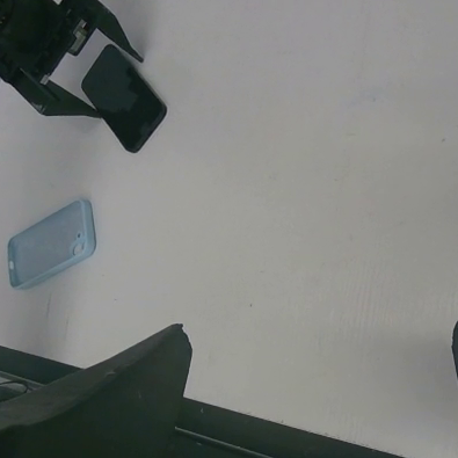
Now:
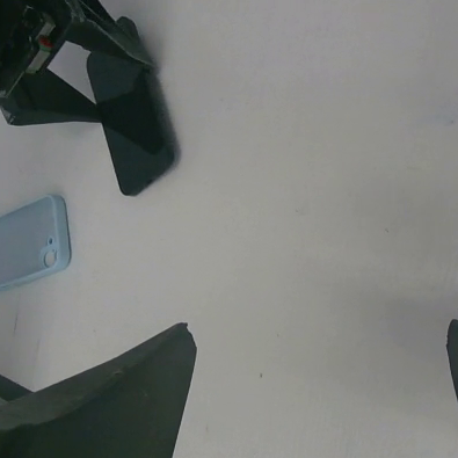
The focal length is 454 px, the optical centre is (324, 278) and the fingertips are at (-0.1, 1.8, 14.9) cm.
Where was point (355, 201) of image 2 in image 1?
[312, 163]
